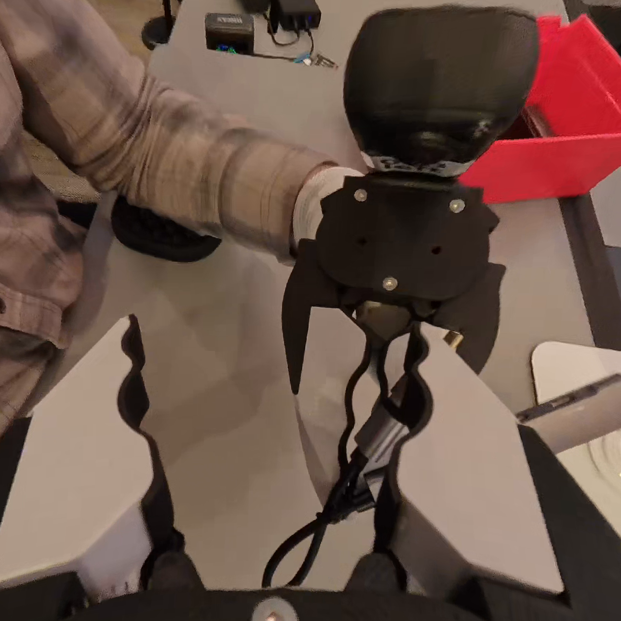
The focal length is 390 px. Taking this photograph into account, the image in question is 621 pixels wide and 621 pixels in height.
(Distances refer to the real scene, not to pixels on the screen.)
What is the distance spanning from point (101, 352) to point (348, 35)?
0.85 m

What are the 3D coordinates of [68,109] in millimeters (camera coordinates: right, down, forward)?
(-199, -160, 320)

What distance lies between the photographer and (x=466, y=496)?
70mm

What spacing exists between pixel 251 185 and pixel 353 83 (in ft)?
0.74

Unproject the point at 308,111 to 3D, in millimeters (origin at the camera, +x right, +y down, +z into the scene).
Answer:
(-9, -270, 581)

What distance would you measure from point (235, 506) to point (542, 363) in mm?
347

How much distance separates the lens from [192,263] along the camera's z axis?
1.400 feet

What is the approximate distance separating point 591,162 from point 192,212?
46.0 cm

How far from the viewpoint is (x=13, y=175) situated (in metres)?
0.29

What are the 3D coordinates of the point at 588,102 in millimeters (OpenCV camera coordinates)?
(350, -259, 575)

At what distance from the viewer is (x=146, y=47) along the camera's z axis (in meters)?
1.79

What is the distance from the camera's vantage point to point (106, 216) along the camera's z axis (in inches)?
17.23

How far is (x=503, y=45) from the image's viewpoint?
0.10 metres

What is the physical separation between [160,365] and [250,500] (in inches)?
6.04

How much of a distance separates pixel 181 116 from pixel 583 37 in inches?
21.08

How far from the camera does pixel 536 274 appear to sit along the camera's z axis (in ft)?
1.64

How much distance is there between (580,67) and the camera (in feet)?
1.92

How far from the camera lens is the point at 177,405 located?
1.138 ft
